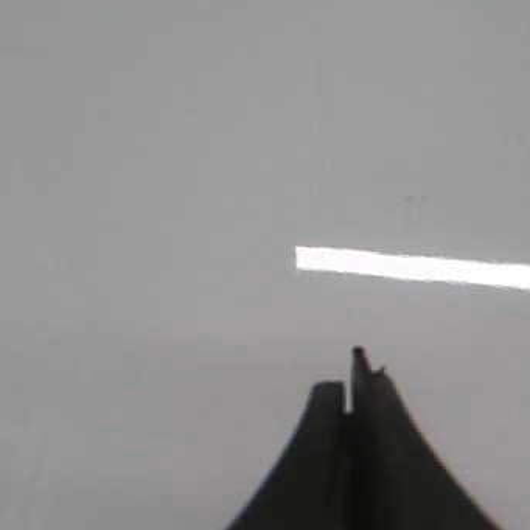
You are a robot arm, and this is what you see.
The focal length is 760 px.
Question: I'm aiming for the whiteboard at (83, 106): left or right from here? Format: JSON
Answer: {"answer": "left"}

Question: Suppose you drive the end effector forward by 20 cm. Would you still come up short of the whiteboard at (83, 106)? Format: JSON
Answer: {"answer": true}

